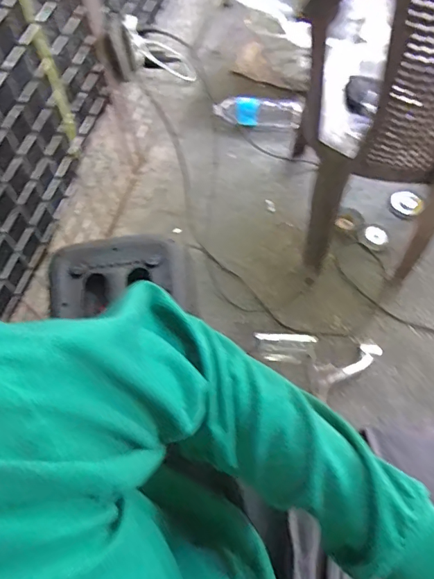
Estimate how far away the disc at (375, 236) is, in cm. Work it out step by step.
Opposite edges: (361, 229), (387, 246)
Real span ~ 8.3 cm
Apparent span = sqrt((387 - 361)**2 + (246 - 229)**2) = 31 px
Focal length ~ 470 px
Distance from the camera = focal length * real span / apparent span = 470 * 8.3 / 31 = 125.8 cm
